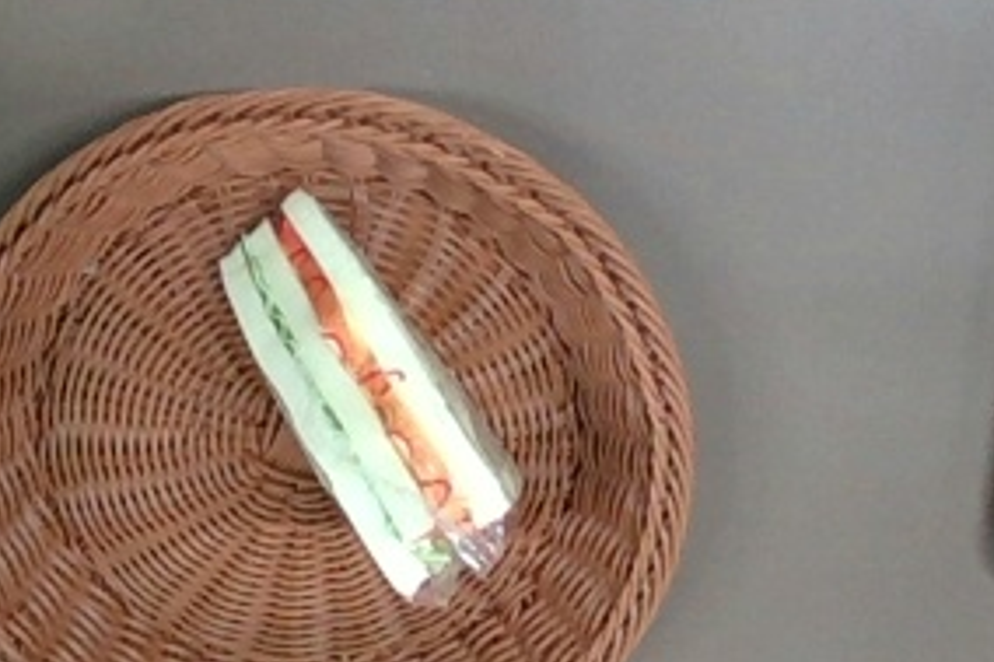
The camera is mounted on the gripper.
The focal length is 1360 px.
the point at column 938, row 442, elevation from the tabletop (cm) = 0.0
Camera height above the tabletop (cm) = 53.4
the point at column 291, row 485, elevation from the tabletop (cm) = 1.7
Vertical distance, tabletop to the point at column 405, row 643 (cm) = 1.7
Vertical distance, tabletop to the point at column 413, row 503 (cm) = 12.6
